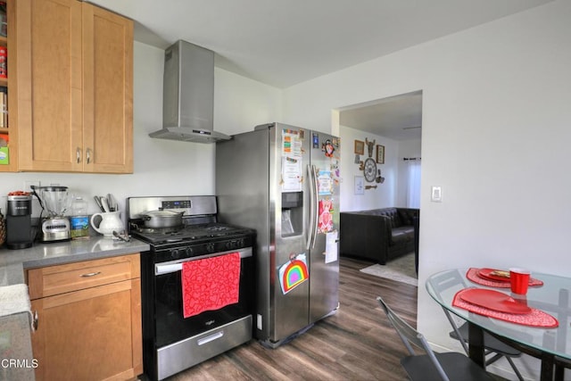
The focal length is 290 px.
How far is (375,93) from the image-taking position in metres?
2.70

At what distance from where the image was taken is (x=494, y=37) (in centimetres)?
205

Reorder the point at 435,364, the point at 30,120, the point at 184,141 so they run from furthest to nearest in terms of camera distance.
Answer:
the point at 184,141, the point at 30,120, the point at 435,364

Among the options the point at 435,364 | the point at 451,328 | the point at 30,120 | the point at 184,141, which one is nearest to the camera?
the point at 435,364

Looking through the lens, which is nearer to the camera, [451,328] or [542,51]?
[542,51]

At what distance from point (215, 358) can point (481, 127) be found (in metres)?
2.61

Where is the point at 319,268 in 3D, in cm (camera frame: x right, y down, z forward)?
(32, 72, 270)

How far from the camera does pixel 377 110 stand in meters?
4.46

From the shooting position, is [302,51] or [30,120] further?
[302,51]

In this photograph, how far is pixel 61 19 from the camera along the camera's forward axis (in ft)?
5.92

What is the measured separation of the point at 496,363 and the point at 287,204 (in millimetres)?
1865

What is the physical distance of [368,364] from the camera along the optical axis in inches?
83.7

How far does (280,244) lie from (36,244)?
1.64 metres

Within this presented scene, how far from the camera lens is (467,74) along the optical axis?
2.16 meters

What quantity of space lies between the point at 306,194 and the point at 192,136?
108cm

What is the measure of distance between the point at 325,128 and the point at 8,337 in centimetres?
282

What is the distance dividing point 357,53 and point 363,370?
255 cm

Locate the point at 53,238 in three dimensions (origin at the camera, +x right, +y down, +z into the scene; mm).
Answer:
(-1535, 320, 1924)

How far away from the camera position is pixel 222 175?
9.15ft

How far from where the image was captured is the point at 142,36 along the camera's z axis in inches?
91.4

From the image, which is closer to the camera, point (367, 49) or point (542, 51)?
point (542, 51)

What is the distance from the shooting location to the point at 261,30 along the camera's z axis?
2215 millimetres

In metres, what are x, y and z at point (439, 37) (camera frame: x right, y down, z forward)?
(1.21, -1.21, 2.28)
